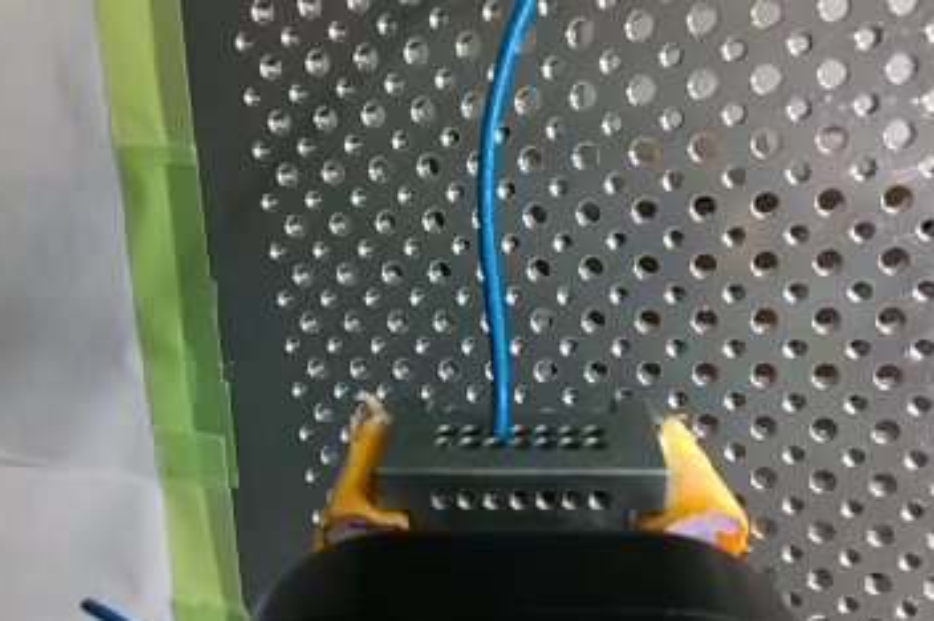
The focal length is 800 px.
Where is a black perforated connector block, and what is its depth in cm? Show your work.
Position in the image: (571, 473)
Opposite edges: (380, 465), (664, 465)
Apparent span = 664 − 380 = 284 px
Real span ≈ 3.8 cm
Depth = focal length × real span ÷ apparent span = 800 × 3.8 ÷ 284 = 10.7 cm
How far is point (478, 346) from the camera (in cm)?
31.5
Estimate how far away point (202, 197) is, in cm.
33.1
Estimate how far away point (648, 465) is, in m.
0.106
